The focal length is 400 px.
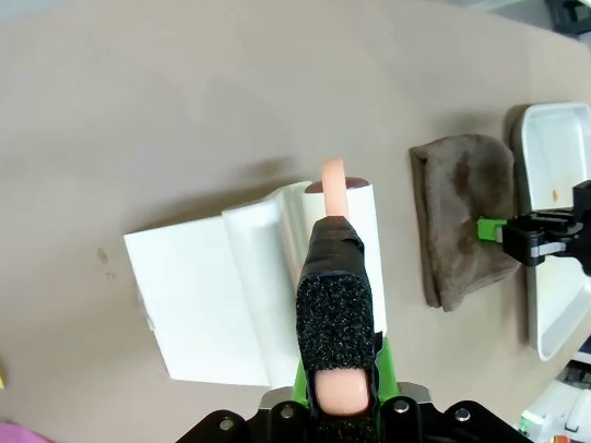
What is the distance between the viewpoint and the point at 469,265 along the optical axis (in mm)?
383

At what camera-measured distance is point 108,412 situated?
0.231 metres

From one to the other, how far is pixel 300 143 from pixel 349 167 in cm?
4.7

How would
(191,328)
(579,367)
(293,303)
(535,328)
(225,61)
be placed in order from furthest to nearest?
(579,367) > (535,328) > (225,61) > (191,328) > (293,303)

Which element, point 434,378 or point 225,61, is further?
point 434,378

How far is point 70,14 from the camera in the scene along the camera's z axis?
0.207 m

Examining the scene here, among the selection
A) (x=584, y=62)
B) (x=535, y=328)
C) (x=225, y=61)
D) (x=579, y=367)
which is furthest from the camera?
(x=579, y=367)

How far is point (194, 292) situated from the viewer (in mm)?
219

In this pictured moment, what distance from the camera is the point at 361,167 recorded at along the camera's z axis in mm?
322

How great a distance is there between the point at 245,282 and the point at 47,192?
13.9 centimetres

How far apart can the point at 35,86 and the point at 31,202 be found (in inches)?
2.85

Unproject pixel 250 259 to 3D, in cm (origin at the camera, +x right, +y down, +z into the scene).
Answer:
(-2.1, 1.7, 18.1)

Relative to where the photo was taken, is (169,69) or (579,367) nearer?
(169,69)

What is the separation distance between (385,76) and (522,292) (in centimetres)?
34.4

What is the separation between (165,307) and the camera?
23.3 cm

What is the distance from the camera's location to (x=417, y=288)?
362mm

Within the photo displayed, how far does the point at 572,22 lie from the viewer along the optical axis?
85.82 inches

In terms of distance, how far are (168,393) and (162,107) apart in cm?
19.5

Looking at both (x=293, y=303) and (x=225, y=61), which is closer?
(x=293, y=303)

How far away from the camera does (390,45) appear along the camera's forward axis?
0.334 m

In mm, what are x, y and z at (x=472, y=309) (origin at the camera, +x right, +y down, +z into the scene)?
(198, 98, 408)

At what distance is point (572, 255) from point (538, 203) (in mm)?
204

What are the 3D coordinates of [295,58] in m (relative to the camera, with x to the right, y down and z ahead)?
(-0.001, -0.125, 0.288)
